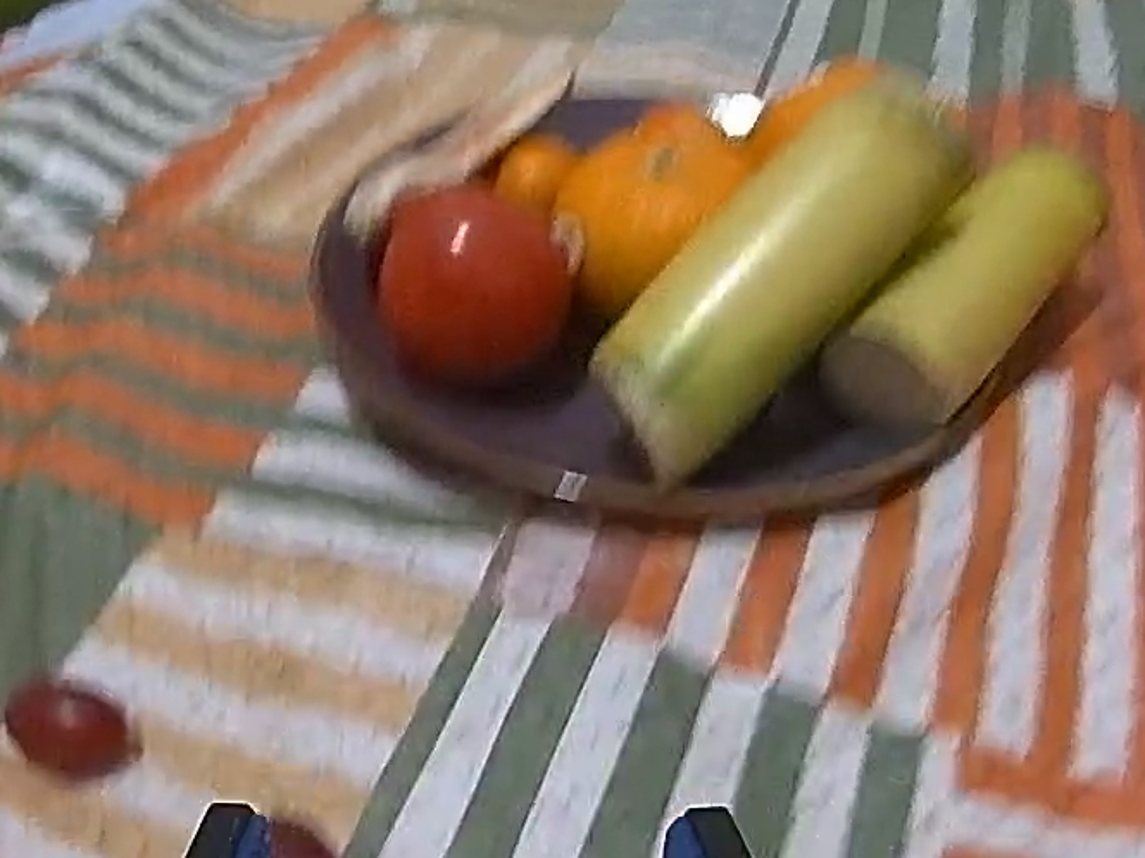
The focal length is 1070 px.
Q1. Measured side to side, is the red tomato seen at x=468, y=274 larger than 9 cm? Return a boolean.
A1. False

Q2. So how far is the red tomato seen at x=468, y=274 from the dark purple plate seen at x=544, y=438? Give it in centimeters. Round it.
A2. About 4 cm

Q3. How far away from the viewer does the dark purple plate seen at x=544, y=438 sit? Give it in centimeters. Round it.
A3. About 25 cm

